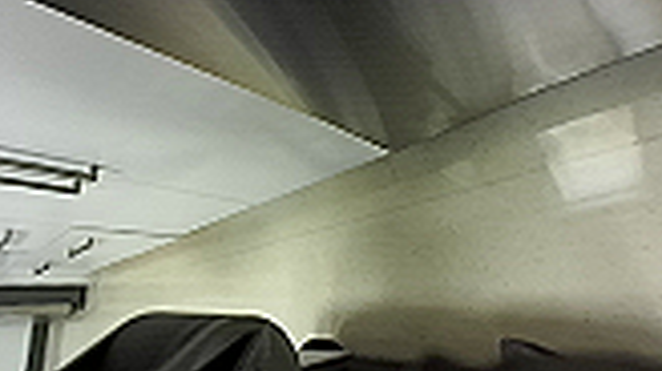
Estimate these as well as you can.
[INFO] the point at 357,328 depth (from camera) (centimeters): 86.9
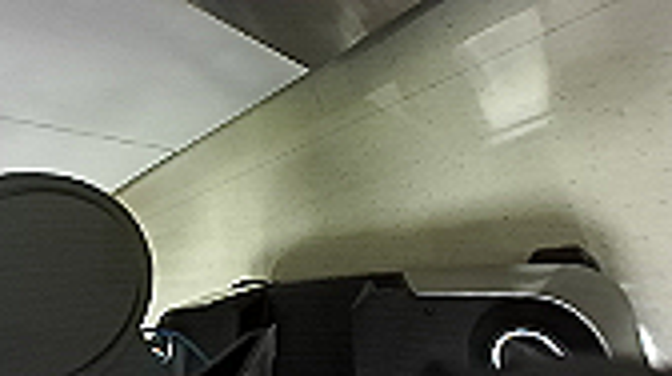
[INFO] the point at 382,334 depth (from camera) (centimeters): 37.3
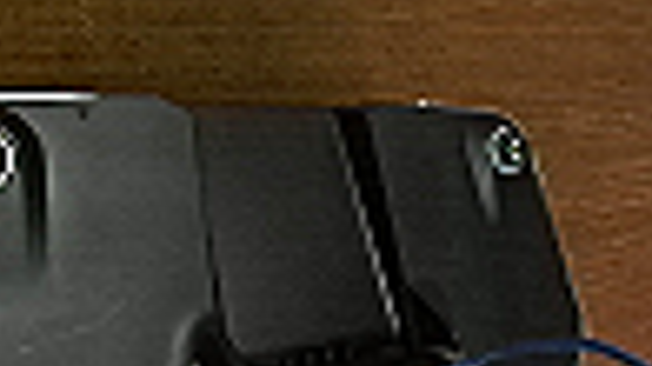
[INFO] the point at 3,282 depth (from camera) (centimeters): 43.1
